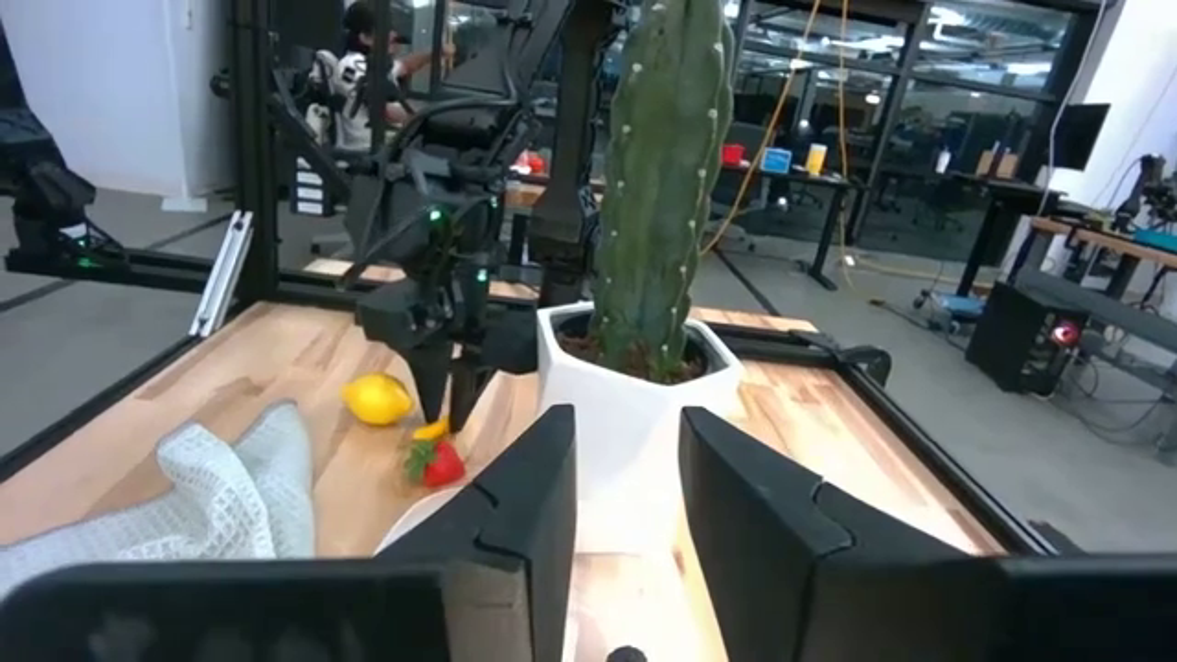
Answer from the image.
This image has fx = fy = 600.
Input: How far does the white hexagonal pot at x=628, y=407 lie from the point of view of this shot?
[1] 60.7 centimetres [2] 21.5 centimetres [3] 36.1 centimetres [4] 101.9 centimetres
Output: 3
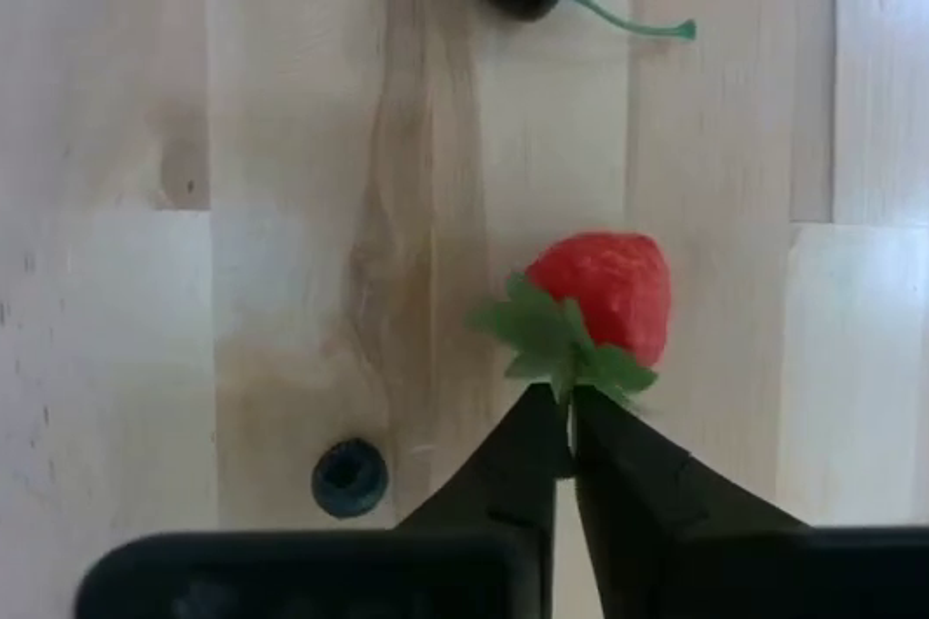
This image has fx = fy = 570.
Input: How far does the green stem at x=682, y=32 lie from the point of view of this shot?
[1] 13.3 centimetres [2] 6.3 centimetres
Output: 1
